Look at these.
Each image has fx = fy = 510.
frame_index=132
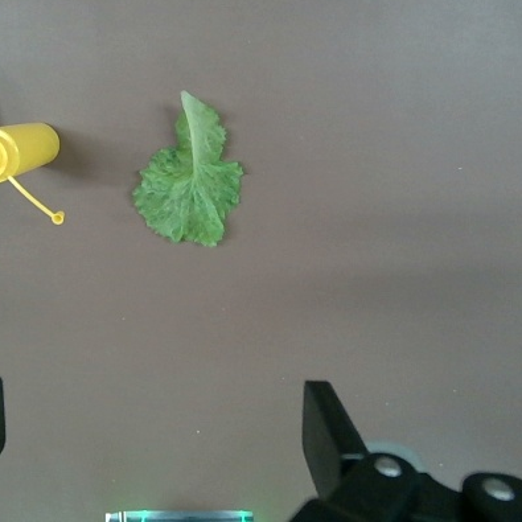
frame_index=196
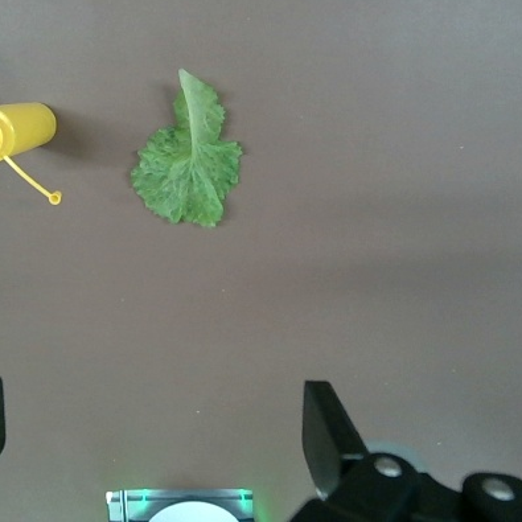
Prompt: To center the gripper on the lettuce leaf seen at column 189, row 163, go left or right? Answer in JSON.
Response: {"value": "right"}

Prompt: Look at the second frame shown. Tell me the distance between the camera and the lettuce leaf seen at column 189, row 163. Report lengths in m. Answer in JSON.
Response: {"value_m": 0.558}

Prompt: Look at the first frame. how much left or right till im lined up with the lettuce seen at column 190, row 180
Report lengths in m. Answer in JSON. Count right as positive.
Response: {"right_m": 0.013}

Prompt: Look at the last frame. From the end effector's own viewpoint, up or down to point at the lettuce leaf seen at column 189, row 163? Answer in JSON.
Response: {"value": "up"}

